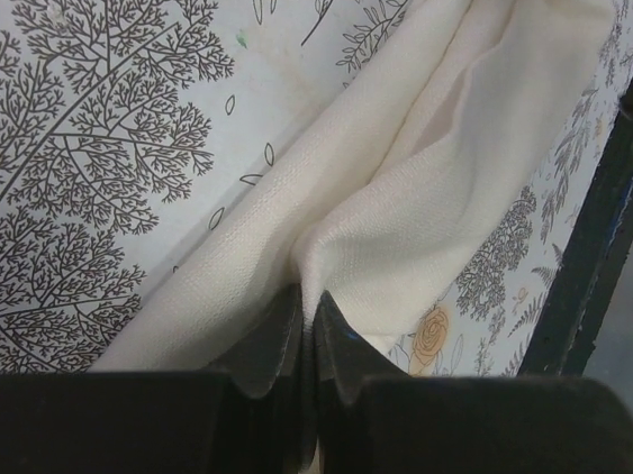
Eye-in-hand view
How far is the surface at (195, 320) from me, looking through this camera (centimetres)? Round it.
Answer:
Depth: 12 cm.
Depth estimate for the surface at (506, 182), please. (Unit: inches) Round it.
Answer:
Looks like 8 in.
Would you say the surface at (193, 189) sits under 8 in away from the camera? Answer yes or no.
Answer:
yes
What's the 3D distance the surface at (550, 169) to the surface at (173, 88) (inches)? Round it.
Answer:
Straight line: 9 in.
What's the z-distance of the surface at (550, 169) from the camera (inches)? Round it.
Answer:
The camera is 10 in from the surface at (550, 169).
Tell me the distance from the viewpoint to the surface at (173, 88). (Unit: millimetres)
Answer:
Close to 116 mm.
